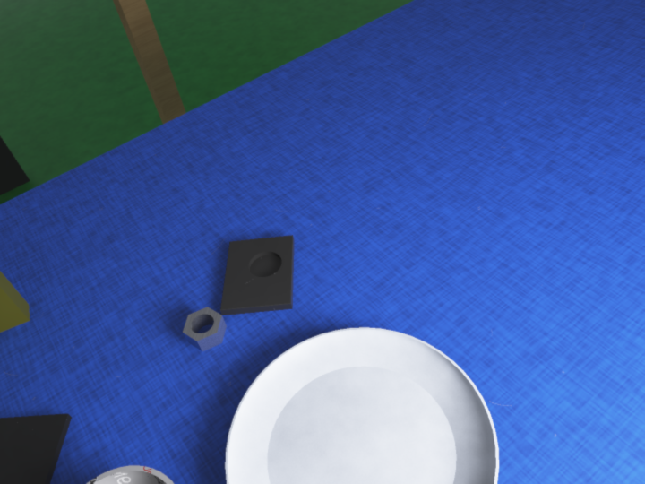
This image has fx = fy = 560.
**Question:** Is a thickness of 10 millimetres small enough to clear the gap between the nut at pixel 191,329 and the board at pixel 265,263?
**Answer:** No

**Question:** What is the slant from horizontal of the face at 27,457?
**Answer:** 0°

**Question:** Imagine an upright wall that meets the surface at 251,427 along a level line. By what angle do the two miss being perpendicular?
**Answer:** 26°

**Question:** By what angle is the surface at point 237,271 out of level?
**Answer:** 0°

